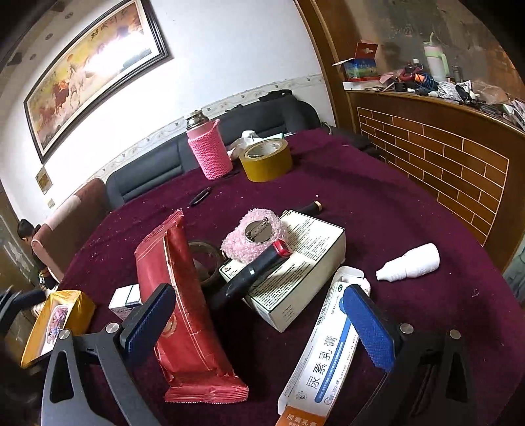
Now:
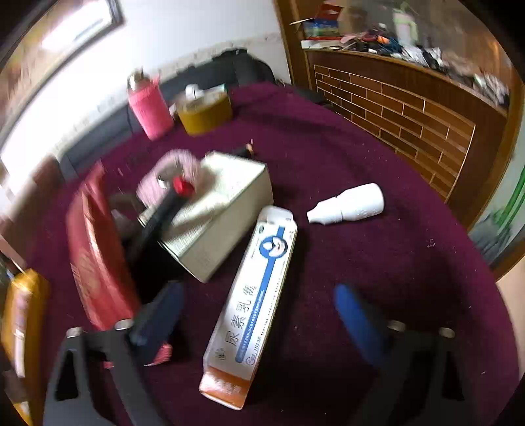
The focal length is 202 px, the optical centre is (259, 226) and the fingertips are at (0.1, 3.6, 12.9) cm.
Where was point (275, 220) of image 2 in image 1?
[350, 278]
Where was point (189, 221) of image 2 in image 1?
[277, 278]
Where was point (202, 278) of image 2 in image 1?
[281, 328]
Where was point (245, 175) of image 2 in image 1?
[326, 237]
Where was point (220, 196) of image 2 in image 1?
[306, 256]
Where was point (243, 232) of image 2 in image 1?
[320, 288]
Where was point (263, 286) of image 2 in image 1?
[342, 338]
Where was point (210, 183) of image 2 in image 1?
[294, 243]
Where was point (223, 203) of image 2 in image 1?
[310, 263]
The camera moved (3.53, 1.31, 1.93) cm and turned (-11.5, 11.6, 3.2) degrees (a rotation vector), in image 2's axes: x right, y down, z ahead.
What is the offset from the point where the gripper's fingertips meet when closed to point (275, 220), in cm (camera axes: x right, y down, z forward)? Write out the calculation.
Match in image 1: (350, 278)
Lens distortion: too large to triangulate
Depth ≈ 15.7 cm
Right of the camera = (x − centre x) × depth / focal length = (275 − 259) × 15.7 / 202 = 1.2 cm
Down from the camera = (y − centre y) × depth / focal length = (220 − 226) × 15.7 / 202 = -0.5 cm
Offset = (right, down, depth) − fingertips = (1.2, -0.5, 15.7) − (0.1, 3.6, 12.9) = (1.1, -4.1, 2.8) cm
Between the fingers? no
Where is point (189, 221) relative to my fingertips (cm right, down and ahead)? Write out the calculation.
Match in image 1: (277, 278)
Lens distortion: too large to triangulate
Depth ≈ 14.2 cm
Right of the camera ≈ -5.2 cm
Down from the camera ≈ -0.4 cm
Offset = (right, down, depth) − fingertips = (-5.2, -0.4, 14.2) − (0.1, 3.6, 12.9) = (-5.3, -4.0, 1.3) cm
Between the fingers? no
